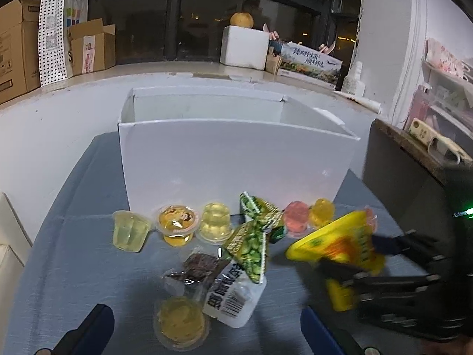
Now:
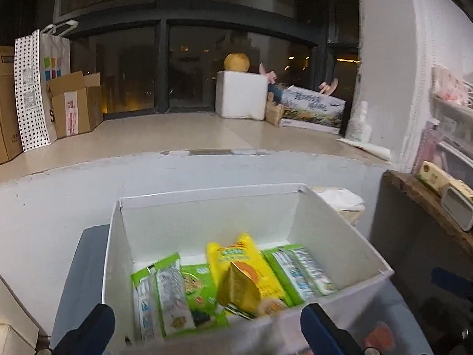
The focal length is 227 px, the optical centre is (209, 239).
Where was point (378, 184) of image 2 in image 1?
[368, 132]
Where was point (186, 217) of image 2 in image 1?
[187, 108]
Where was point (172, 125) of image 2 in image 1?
[180, 65]
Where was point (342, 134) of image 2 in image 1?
[338, 89]
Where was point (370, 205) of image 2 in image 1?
[361, 150]
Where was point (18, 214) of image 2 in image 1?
[34, 128]
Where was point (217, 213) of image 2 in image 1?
[213, 108]
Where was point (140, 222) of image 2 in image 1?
[148, 110]
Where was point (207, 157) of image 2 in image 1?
[208, 80]
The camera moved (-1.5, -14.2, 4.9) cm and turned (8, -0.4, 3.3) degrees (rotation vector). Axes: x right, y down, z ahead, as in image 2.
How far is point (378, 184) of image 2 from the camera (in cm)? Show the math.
Same point in image 1: (368, 132)
Lens distortion: too large to triangulate
Depth ≈ 56.5 cm
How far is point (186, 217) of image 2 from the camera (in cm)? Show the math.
Same point in image 1: (187, 108)
Lens distortion: too large to triangulate
Depth ≈ 32.3 cm
